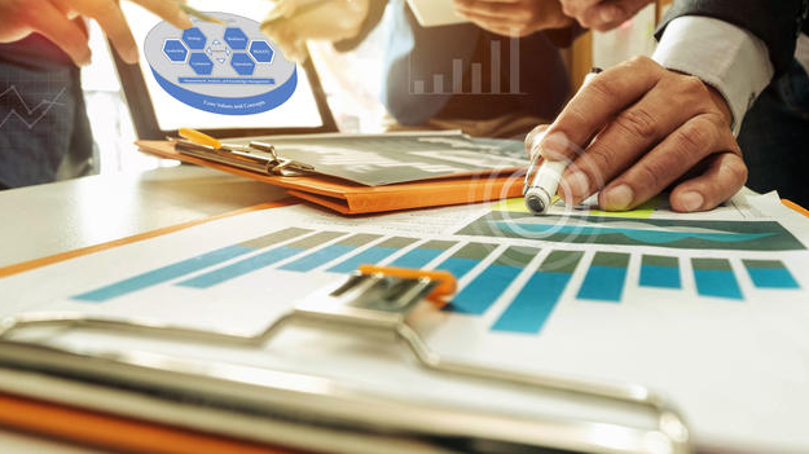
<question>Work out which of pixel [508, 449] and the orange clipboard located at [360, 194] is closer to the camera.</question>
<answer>Pixel [508, 449], I think.</answer>
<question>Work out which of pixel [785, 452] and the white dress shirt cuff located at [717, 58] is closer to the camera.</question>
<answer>Pixel [785, 452], I think.</answer>
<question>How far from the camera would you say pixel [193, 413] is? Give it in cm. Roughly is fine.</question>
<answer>Its depth is about 21 cm.</answer>
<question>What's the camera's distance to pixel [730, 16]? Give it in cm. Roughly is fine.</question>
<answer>46 cm from the camera.</answer>
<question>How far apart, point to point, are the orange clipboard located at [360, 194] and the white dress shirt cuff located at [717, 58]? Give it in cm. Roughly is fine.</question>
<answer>Roughly 25 cm in a straight line.</answer>
